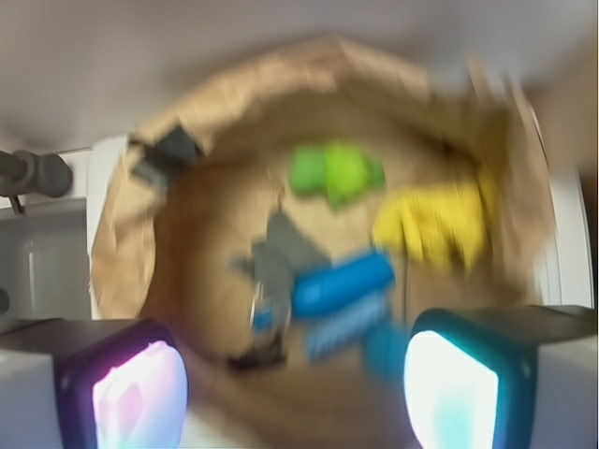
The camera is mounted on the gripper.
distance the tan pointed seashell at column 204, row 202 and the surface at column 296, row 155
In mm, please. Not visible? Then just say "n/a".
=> n/a
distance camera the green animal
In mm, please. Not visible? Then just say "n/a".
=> 230 millimeters.
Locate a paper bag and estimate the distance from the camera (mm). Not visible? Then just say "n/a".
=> column 123, row 235, 163 millimeters
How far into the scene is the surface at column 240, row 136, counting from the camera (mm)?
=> 253 millimeters.
